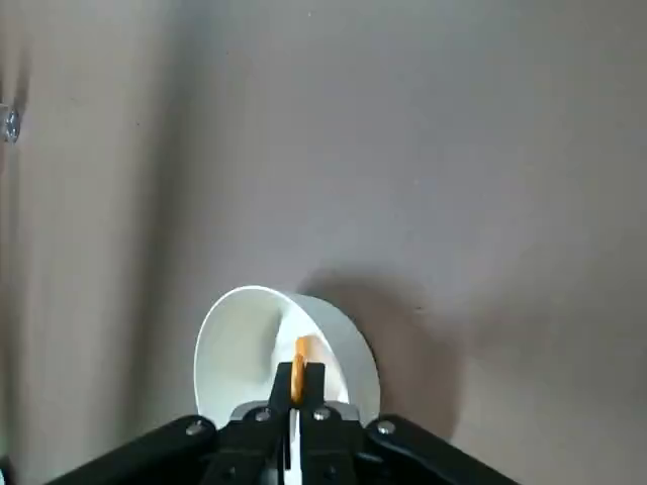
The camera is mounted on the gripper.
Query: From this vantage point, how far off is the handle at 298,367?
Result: 14 cm.
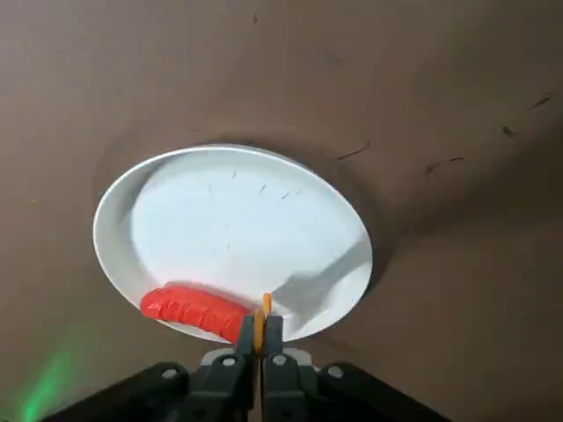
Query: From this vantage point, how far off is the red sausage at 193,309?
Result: 25 cm.
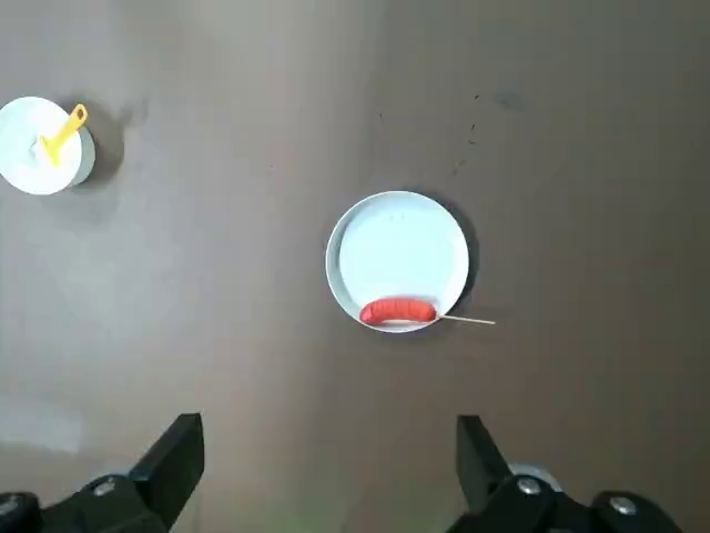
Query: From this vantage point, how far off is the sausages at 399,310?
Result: 55 cm.
